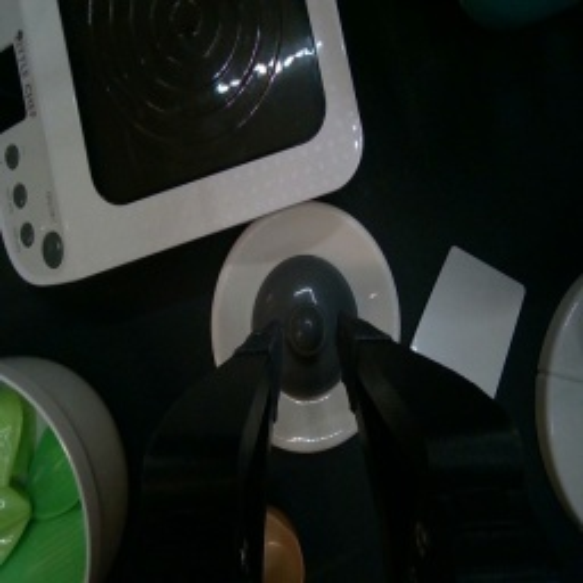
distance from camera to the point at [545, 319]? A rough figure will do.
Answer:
About 20 cm
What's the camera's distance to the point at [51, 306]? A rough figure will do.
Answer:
About 19 cm
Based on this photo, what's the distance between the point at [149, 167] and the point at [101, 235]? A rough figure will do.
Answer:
About 3 cm
